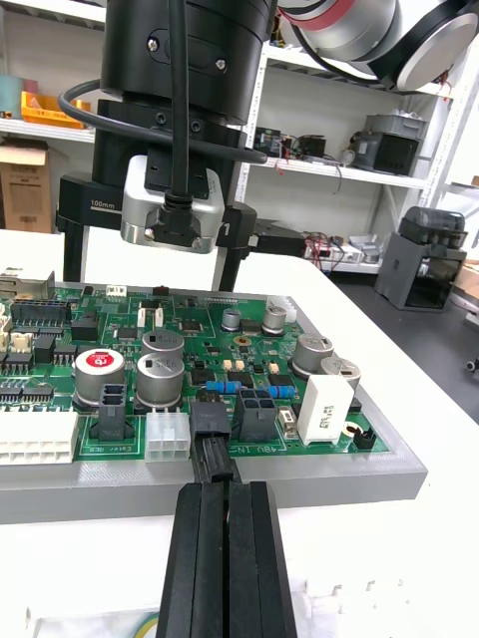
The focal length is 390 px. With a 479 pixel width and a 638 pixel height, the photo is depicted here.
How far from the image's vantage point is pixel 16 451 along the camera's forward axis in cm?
11.6

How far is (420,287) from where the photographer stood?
2.553 meters

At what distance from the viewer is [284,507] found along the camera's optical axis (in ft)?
0.444

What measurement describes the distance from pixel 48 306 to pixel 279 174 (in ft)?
9.244

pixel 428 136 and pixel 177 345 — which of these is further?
pixel 428 136

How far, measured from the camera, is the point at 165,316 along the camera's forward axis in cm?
22.4

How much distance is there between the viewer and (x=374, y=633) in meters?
0.227

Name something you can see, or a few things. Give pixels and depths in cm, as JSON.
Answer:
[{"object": "black header", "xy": [206, 413], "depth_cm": 13.5}]

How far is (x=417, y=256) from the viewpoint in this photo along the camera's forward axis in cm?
249.0

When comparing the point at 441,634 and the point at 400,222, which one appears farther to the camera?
the point at 400,222

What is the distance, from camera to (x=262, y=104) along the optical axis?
8.579 ft

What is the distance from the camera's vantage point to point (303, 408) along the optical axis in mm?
147

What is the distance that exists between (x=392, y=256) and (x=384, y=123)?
0.882 metres

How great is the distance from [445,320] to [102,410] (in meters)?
2.745

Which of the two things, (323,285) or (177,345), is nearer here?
(177,345)

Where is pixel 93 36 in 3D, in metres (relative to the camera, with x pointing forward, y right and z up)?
(2.298, -0.848, 1.675)

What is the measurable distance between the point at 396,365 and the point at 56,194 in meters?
2.547

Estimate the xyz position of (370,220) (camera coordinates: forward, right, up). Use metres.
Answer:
(3.092, 1.064, 0.768)
